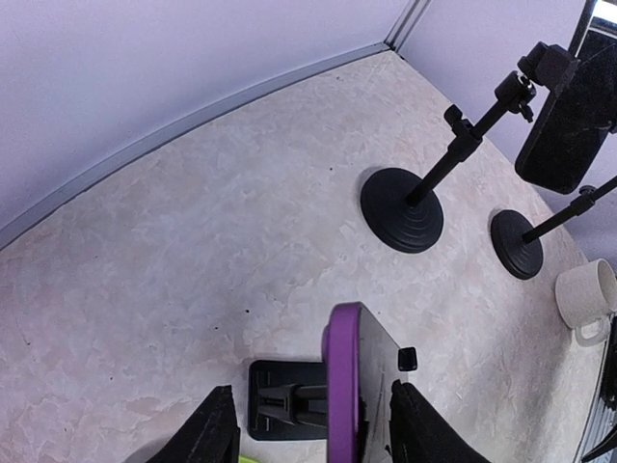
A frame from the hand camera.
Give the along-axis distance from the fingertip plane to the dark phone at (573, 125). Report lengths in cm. 11.3 centimetres
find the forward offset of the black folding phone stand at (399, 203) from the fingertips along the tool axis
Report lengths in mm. 300 millimetres
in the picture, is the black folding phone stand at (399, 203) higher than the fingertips yes
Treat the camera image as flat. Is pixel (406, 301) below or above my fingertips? above
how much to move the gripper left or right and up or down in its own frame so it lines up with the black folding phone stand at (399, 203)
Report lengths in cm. right by 10.5 centimetres, down by 5.3 centimetres
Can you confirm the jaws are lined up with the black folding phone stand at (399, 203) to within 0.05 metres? no
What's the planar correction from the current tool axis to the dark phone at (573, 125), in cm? right by 16.6 centimetres, up by 7.6 centimetres
